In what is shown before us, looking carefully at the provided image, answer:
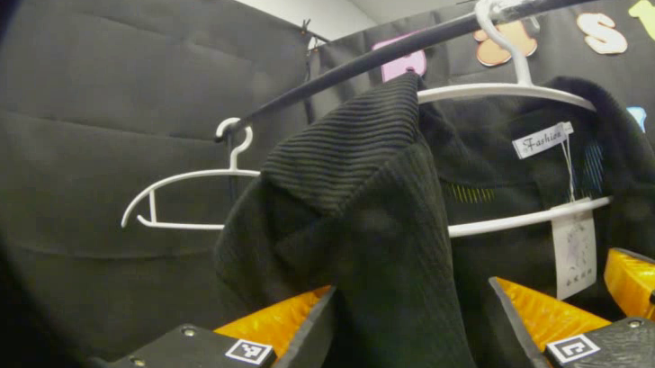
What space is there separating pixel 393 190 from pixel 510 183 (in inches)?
4.26

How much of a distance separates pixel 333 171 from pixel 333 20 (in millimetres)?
2484

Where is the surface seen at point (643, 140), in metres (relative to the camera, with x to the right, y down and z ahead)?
(0.237, -0.026, 0.117)

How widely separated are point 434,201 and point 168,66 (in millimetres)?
1107

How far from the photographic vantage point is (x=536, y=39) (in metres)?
0.739

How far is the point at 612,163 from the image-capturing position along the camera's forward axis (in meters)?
0.143

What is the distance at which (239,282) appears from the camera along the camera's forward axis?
15.9 centimetres

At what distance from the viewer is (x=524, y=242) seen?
16.8cm

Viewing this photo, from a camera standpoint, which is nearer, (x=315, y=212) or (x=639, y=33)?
(x=315, y=212)

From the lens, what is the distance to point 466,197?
17.3 centimetres

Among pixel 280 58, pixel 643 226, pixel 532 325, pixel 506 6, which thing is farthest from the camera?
pixel 280 58

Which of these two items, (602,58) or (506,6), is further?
(602,58)

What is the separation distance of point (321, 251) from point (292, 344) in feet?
0.188

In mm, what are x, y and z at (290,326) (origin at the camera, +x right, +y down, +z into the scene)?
(-21, 72, 115)

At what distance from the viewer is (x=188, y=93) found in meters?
0.932

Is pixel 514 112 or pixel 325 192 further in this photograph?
pixel 514 112

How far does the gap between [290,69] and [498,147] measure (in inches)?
51.18

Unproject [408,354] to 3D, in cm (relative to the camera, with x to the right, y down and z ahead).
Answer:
(3.1, 9.6, 11.4)

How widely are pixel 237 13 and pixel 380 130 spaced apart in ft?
4.626

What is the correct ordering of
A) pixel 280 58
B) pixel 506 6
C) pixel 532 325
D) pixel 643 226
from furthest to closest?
pixel 280 58 → pixel 506 6 → pixel 643 226 → pixel 532 325

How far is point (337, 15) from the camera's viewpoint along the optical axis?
215.8 centimetres

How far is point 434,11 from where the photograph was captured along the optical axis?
3.354 ft

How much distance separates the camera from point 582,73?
627 millimetres
